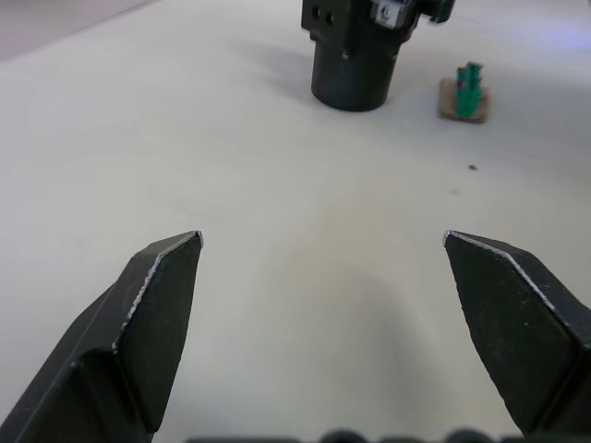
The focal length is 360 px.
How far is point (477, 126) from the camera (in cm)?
21.7
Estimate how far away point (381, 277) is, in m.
0.131
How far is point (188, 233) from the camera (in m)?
0.094
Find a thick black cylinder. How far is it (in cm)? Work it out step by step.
Position in the image: (347, 82)
Opposite edges: (313, 74), (389, 79)
Size in pixels = sqrt((389 - 313)^2 + (79 - 74)^2) = 76 px
Actual size ≈ 4.6 cm
Depth = focal length * actual size / size in pixels = 360 * 4.6 / 76 = 21.8 cm
